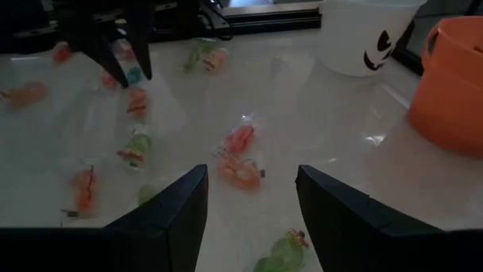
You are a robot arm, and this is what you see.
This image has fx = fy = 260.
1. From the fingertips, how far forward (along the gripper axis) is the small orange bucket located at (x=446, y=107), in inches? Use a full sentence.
The remaining forward travel before the fingers are even with the small orange bucket located at (x=446, y=107) is 7.0 inches.
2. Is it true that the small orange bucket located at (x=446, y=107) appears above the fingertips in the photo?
Yes.
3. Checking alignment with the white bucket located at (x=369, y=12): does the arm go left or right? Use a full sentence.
To bring the tool in line with the white bucket located at (x=369, y=12), nudge it right.
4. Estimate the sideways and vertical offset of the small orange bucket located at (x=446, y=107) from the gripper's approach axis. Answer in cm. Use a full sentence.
The in-plane displacement from the gripper axis to the small orange bucket located at (x=446, y=107) amounts to 22.7 centimetres right and 2.1 centimetres down.
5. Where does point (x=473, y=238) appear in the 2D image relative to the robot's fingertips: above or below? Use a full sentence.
Point (x=473, y=238) appears below the robot's fingertips in the 2D image.
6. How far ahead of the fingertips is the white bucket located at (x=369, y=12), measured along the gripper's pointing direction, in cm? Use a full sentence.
Along where the gripper points, the separation between its tips and the white bucket located at (x=369, y=12) is 28.9 centimetres.
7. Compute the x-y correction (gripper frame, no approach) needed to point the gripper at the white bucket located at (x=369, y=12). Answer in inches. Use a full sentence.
In the gripper's own frame, pointing the fingers straight at the white bucket located at (x=369, y=12) calls for a shift of 7.0 inches right and 3.3 inches up.
